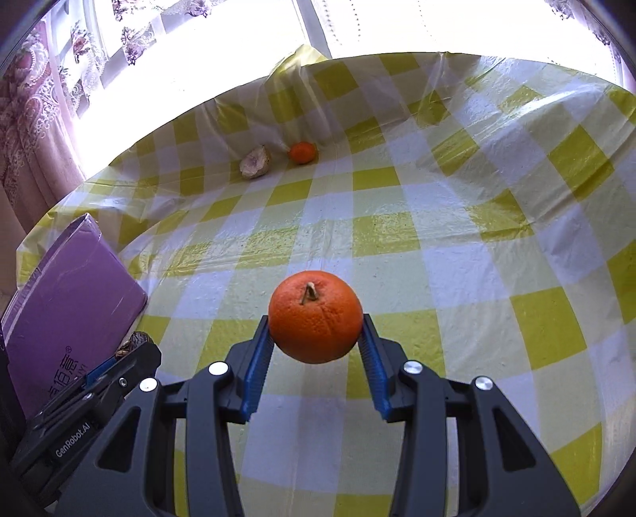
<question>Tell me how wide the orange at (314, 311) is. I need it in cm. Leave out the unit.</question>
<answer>4.2</answer>
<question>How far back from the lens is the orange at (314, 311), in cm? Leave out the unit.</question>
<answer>9.8</answer>
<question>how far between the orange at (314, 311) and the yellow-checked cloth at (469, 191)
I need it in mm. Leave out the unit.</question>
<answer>224</answer>
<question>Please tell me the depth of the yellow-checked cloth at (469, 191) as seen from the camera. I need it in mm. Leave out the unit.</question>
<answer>218</answer>
